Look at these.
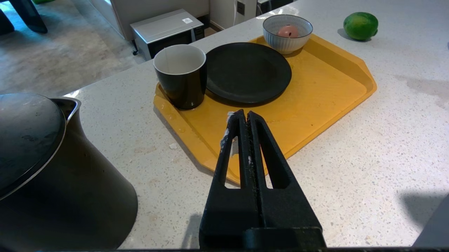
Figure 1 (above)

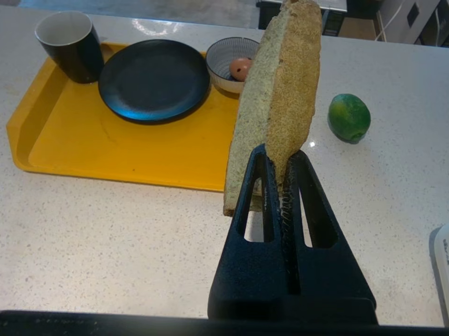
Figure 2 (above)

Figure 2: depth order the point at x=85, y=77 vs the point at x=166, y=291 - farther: point at x=85, y=77
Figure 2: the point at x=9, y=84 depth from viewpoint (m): 0.591
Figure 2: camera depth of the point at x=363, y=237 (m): 0.434
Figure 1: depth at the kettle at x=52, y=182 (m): 0.188
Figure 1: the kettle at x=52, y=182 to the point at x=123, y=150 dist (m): 0.211
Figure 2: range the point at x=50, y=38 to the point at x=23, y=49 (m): 0.147
